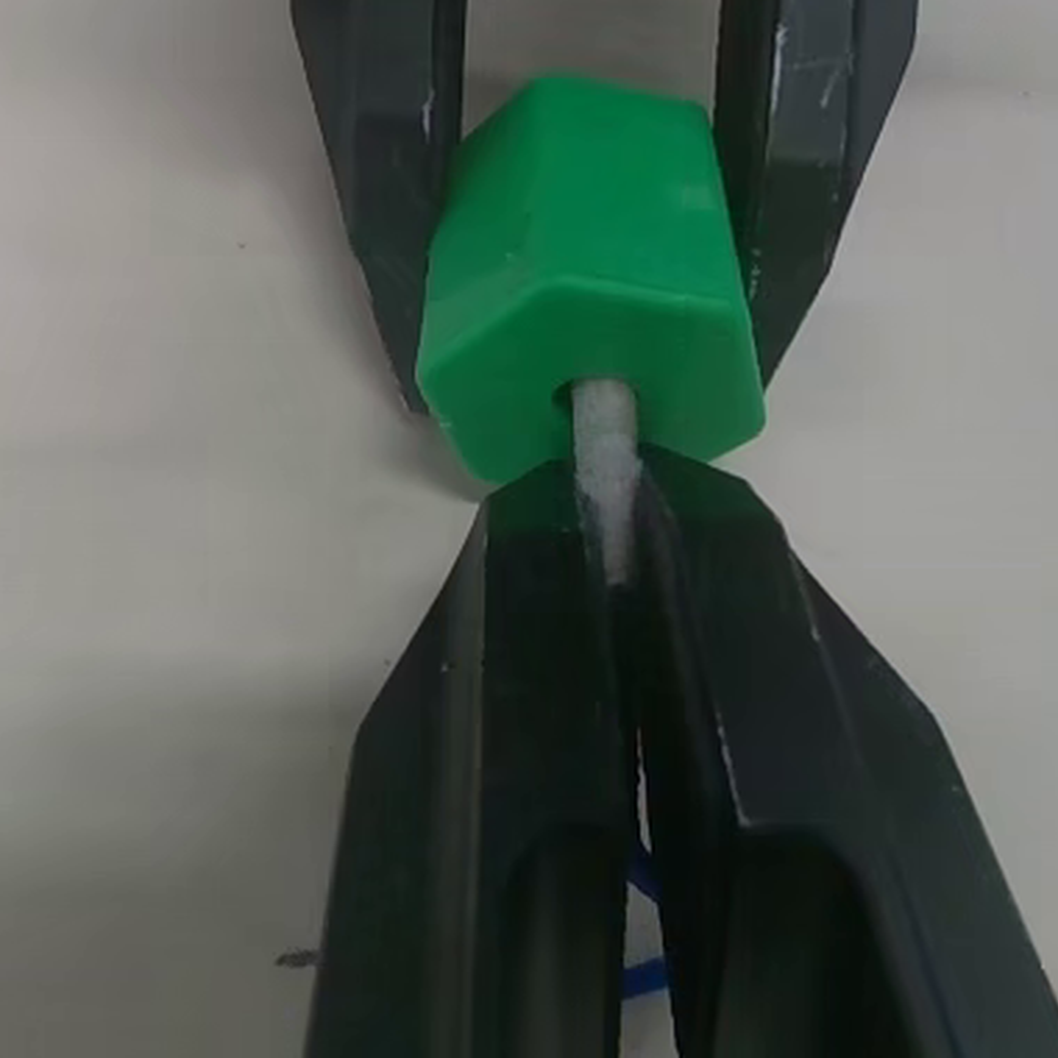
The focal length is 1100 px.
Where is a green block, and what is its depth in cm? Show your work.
Location: (583, 249)
Edges: (431, 290), (735, 256)
Span in pixels = sqrt((735 - 431)^2 + (290 - 256)^2) = 306 px
Physical span ≈ 2.7 cm
Distance from the camera = focal length * physical span / span in pixels = 1100 * 2.7 / 306 = 9.7 cm
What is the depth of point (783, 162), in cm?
10.0
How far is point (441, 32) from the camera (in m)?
0.11
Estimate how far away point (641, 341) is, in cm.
9.1
